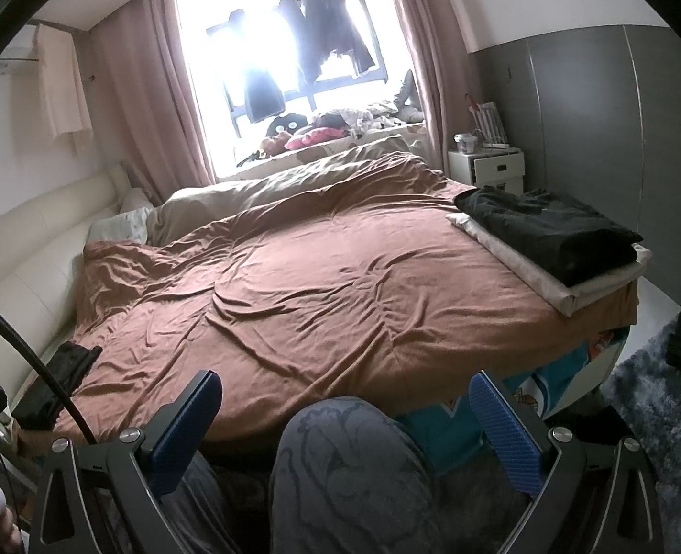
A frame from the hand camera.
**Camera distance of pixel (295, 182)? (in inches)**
~43.1 inches

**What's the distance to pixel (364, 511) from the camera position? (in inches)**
~8.8 inches

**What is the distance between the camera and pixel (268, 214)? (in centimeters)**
~102.6 centimeters

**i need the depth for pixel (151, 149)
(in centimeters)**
~149.4 centimeters

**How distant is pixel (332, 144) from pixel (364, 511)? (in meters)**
~1.588 meters

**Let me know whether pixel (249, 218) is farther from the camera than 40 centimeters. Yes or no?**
yes

